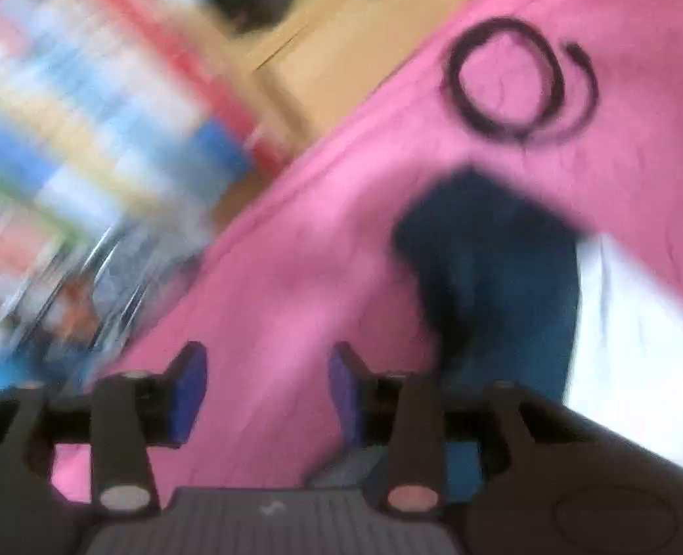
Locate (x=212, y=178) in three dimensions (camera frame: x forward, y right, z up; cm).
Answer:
(30.6, -8.4, 6.4)

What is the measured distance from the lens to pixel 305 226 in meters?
0.273

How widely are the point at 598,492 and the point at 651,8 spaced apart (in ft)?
1.031

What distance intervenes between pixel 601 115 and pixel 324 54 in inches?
6.39

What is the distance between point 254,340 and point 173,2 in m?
0.192

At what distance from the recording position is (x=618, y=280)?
199mm

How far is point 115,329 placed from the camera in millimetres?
290

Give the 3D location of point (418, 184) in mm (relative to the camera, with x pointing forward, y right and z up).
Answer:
(255, 42, 49)

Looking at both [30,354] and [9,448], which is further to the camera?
[30,354]

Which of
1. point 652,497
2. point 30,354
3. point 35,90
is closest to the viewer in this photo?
point 652,497

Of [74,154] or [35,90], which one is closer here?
[35,90]

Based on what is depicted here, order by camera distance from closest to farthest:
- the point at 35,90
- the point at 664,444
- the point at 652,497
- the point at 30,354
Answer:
the point at 652,497
the point at 664,444
the point at 35,90
the point at 30,354

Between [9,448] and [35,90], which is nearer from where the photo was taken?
[9,448]

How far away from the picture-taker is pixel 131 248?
0.284 m

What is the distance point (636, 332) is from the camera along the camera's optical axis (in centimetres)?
18.7

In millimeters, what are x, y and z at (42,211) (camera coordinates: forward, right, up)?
(252, -179, 38)

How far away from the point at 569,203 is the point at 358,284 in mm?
114

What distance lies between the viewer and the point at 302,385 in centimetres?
23.7

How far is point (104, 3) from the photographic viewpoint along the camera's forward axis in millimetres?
206

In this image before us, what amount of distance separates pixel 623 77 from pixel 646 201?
8.1 centimetres

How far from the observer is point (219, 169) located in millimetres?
308

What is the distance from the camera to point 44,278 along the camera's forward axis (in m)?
0.264

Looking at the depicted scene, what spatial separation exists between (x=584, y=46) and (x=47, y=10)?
1.002 ft
